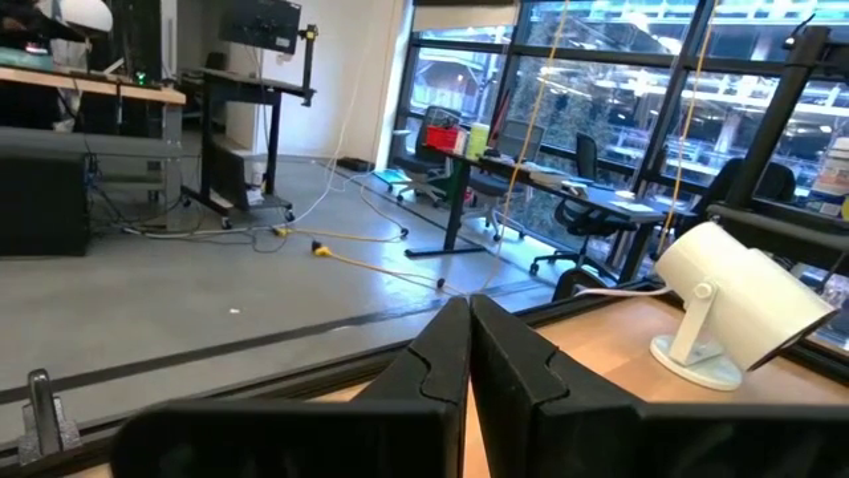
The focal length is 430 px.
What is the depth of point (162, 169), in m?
2.937
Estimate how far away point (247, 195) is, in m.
3.002
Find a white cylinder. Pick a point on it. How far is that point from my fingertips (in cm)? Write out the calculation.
Where the fingertips would meet: pixel (468, 318), depth ≈ 11.0 cm
White cylinder: pixel (767, 310), depth ≈ 44.2 cm
Ahead = object depth − fingertip depth = 44.2 − 11.0 = 33.2 cm
Right of the fingertips ≈ 34.2 cm
Down from the fingertips ≈ 5.0 cm
Total distance = √(ahead² + right² + down²) = √(33.2² + 34.2² + 5.0²) = 47.9 cm
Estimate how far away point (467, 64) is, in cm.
438.5
